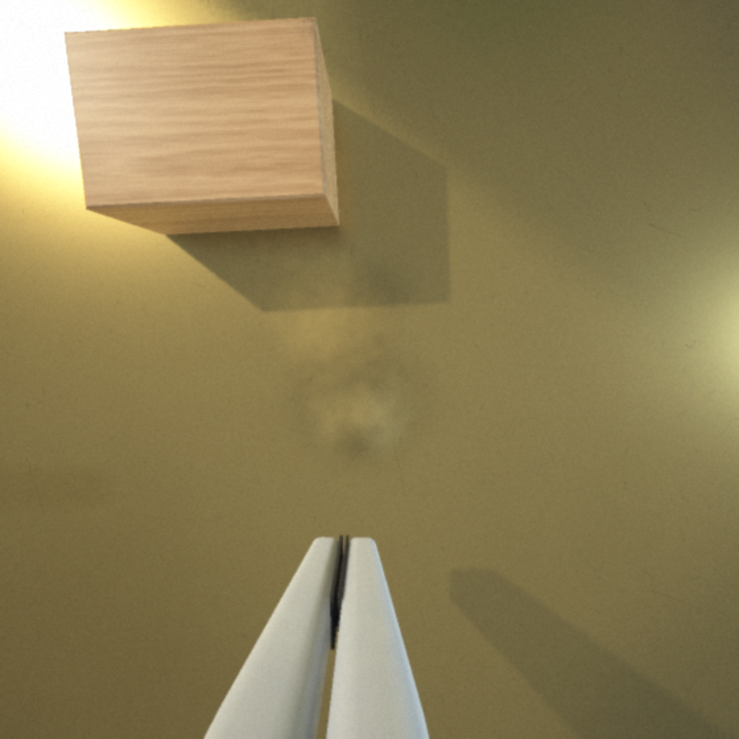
* **the spot at pixel (553, 602) camera range:** 20.4 centimeters.
* **farther from camera (the spot at pixel (129, 491) vs the block near (205, 126)):** The spot at pixel (129, 491).
* **the spot at pixel (391, 448) depth estimate:** 19.5 centimeters.
* **estimated depth of the spot at pixel (661, 640):** 20.6 centimeters.
